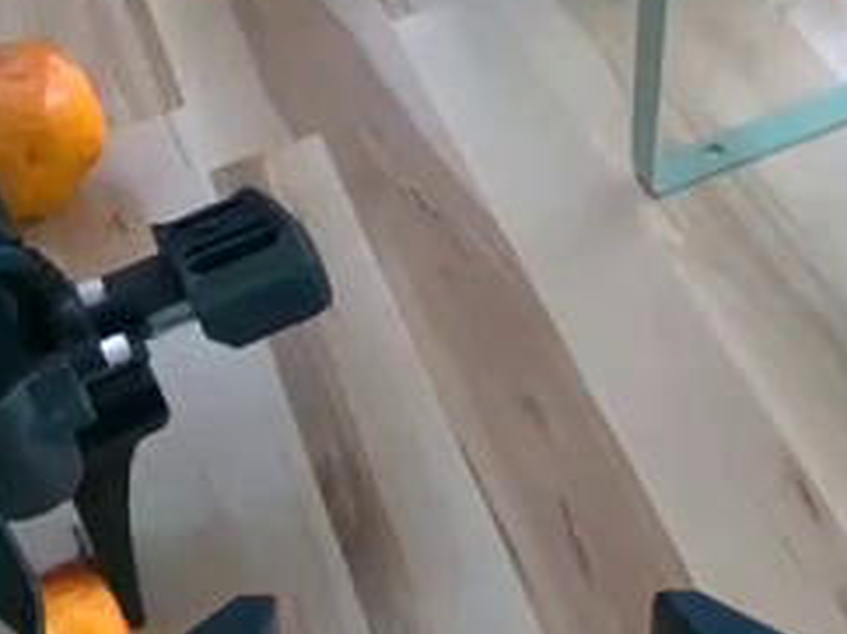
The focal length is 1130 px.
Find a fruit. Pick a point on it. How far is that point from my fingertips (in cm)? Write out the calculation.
Where the fingertips would meet: pixel (487, 633), depth ≈ 10.9 cm
Fruit: pixel (29, 103), depth ≈ 38.3 cm
Forward = object depth - fingertip depth = 38.3 - 10.9 = 27.4 cm
Right of the fingertips ≈ -12.9 cm
Down from the fingertips ≈ -13.3 cm
Total distance = √(forward² + right² + down²) = √(27.4² + (-12.9)² + (-13.3)²) = 33.1 cm
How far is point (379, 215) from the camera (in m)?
0.400
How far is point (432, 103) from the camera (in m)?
0.427
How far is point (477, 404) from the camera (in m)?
0.352
